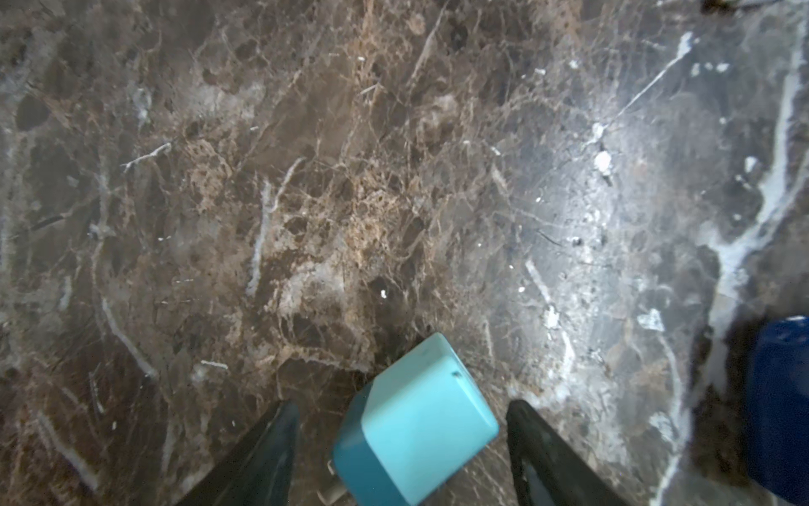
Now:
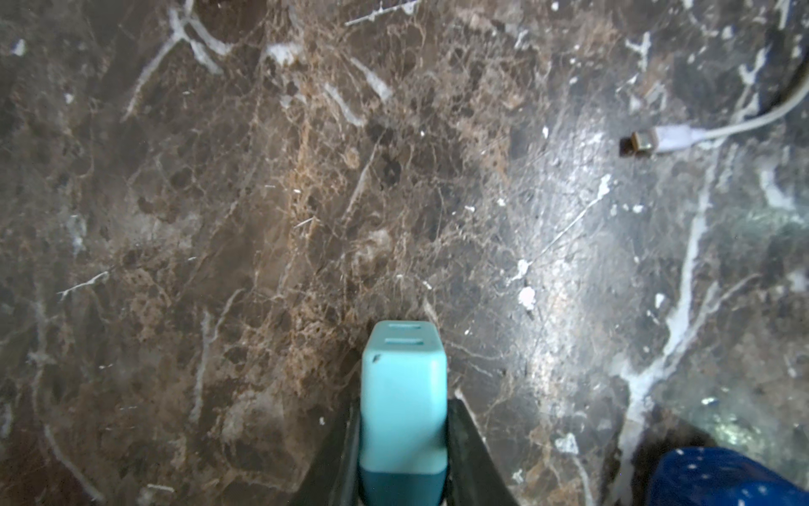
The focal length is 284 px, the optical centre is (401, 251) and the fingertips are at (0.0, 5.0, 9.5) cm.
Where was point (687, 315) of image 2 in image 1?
[782, 180]
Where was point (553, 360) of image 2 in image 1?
[632, 229]
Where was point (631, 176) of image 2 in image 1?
[714, 34]
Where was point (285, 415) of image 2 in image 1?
[345, 288]
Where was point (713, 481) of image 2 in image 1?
out of view
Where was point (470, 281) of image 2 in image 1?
[542, 146]
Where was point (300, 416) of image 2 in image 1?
[361, 289]
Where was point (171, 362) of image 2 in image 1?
[230, 233]
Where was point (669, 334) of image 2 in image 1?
[763, 200]
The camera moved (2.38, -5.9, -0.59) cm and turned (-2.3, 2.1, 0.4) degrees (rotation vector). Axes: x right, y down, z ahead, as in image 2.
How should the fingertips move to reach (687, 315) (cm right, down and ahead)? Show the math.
Same point in image 1: (782, 180)
Lens distortion: small
Corrected for the turn = (782, 180) rotated by (2.3, -2.1, -0.4) degrees = (758, 169)
Parallax in y = 169 - 315 = -146 px
Pixels from centre = 169 - 251 = -82 px
Depth = (focal length * move down - pixels from centre * move ahead) / parallax = (284 * (-5.9) - (-82) * (-0.59)) / (-146) = (-1675.6 - 48.38) / (-146) = -1723.98 / (-146) = 11.8 cm
Right of the camera ≈ 11.9 cm
Down from the camera ≈ 2.5 cm
From the fingertips = (right, down, depth) - fingertips = (11.9, 2.5, 11.8) - (0.0, 5.0, 9.5) = (11.9, -2.5, 2.3) cm
Between the fingers? no
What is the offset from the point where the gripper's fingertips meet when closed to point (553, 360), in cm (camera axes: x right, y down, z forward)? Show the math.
Same point in image 1: (632, 229)
Lens distortion: small
Corrected for the turn = (632, 229) rotated by (2.3, -2.1, -0.4) degrees = (616, 217)
Parallax in y = 217 - 360 = -143 px
Pixels from centre = 217 - 251 = -34 px
Depth = (focal length * move down - pixels from centre * move ahead) / parallax = (284 * (-5.9) - (-34) * (-0.59)) / (-143) = (-1675.6 - 20.06) / (-143) = -1695.66 / (-143) = 11.9 cm
Right of the camera ≈ 6.4 cm
Down from the camera ≈ 4.3 cm
From the fingertips = (right, down, depth) - fingertips = (6.4, 4.3, 11.9) - (0.0, 5.0, 9.5) = (6.4, -0.7, 2.4) cm
Between the fingers? no
